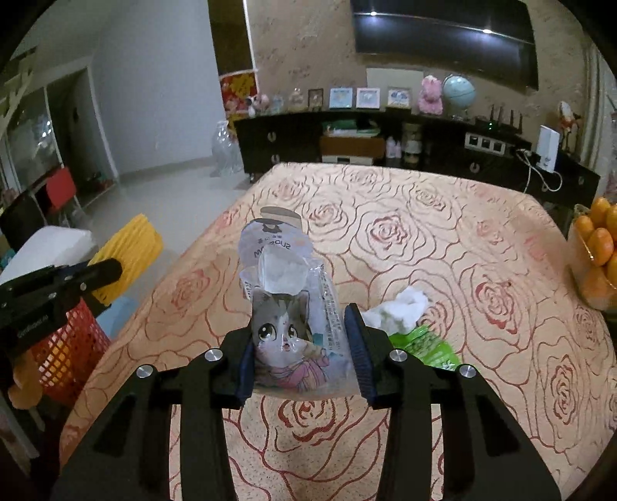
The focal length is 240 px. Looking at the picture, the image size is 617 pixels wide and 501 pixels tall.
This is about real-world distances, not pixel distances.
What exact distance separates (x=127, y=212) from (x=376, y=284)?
215.3 cm

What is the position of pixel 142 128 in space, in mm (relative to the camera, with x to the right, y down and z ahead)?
(-1913, -1460, 1996)

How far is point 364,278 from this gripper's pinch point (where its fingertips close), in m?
0.14

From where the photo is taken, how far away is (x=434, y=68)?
978 millimetres

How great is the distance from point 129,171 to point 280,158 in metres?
2.69

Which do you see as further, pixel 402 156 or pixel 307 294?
pixel 402 156

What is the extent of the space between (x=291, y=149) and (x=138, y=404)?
1394 millimetres

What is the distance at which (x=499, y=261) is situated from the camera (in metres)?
0.24

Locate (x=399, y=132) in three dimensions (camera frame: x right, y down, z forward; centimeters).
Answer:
(53.5, -70.0, 117.1)

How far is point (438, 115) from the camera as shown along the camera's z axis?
0.92 m

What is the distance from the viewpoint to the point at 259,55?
126.4 cm

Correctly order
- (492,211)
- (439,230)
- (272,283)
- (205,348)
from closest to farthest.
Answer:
(272,283) → (205,348) → (439,230) → (492,211)

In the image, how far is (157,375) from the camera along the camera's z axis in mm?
62

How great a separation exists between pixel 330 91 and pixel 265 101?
1.372 feet

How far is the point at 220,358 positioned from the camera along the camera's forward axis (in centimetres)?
7.4

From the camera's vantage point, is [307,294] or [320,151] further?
[320,151]

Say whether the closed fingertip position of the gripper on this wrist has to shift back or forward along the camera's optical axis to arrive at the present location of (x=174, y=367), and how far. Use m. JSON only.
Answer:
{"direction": "forward", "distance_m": 0.053}

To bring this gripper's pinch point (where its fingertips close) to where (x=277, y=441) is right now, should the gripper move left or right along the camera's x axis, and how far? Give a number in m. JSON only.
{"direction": "left", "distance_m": 0.023}

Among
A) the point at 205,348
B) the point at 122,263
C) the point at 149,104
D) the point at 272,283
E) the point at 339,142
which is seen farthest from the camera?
the point at 149,104

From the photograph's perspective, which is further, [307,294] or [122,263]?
[122,263]

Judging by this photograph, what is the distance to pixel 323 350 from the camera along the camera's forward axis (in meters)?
0.10

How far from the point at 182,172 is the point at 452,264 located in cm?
243.8

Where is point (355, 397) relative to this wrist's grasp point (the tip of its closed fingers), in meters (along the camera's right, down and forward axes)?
(0.036, 0.073, 0.026)

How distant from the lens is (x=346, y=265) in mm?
267

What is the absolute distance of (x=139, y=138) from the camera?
209.8 centimetres

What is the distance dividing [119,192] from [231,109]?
179.6 centimetres

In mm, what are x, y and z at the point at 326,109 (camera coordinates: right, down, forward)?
(107, -775, 1108)
